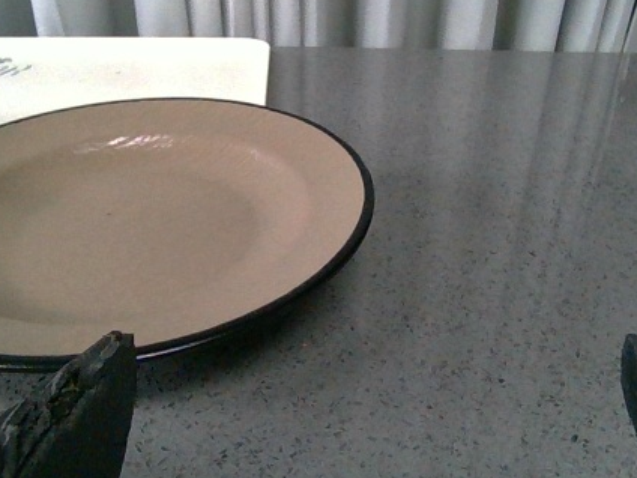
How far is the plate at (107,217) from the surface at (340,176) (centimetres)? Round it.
12 centimeters
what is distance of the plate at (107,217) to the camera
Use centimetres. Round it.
31 centimeters
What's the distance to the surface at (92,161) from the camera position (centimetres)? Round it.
34 centimeters
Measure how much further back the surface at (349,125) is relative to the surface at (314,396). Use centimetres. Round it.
24 centimeters
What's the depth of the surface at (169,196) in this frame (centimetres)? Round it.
33 centimeters
